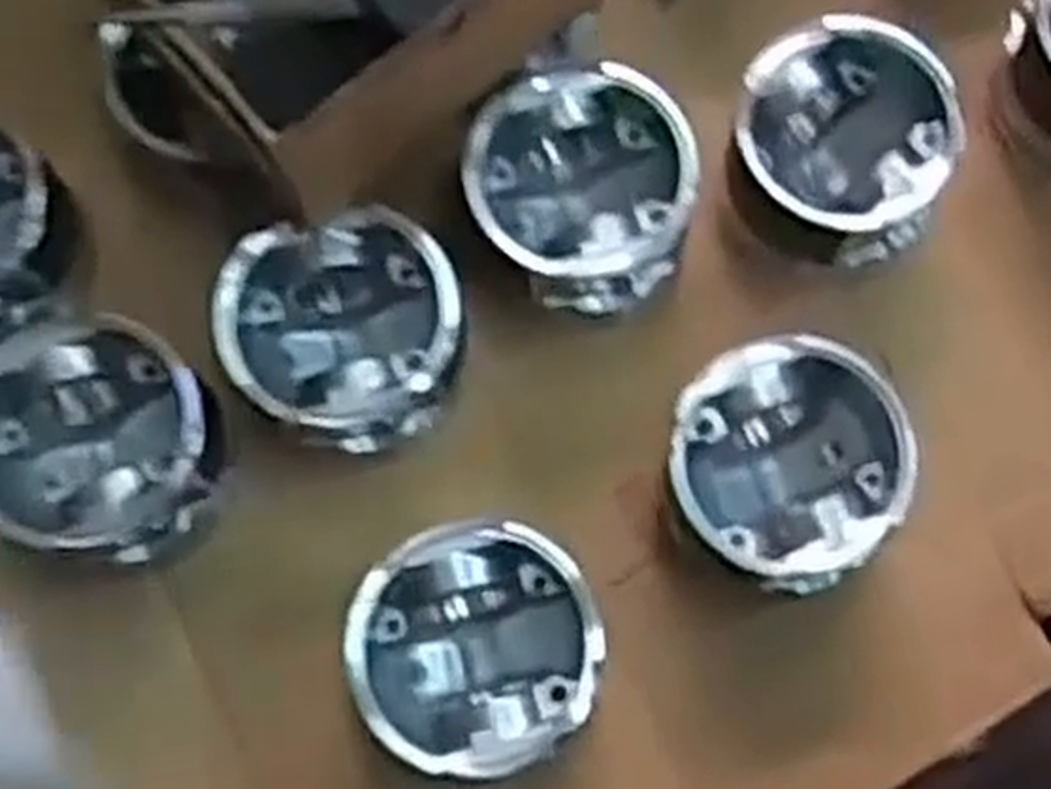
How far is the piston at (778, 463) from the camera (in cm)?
73.0
